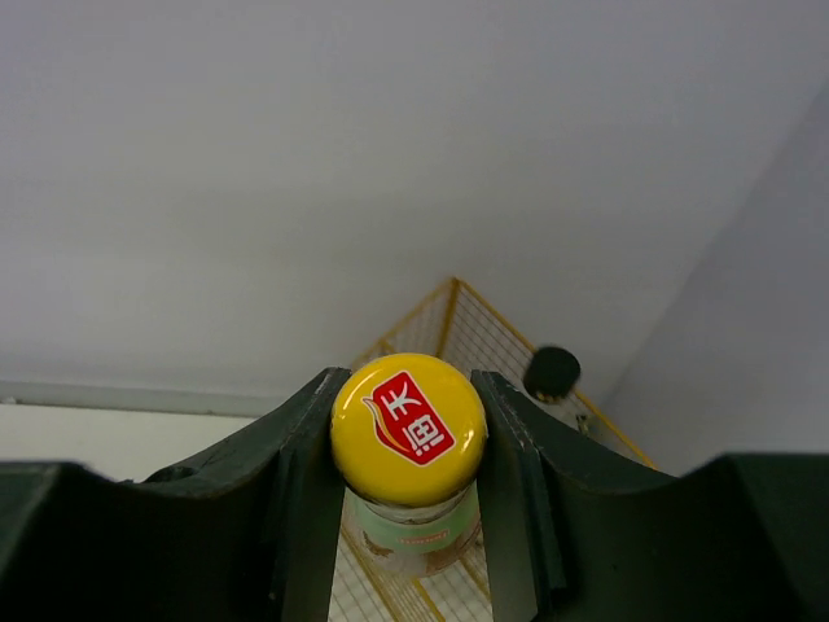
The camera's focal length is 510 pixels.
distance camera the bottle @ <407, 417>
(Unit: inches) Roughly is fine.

The depth is 4 inches.

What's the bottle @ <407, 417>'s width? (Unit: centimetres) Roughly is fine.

Around 2 centimetres, I'd say.

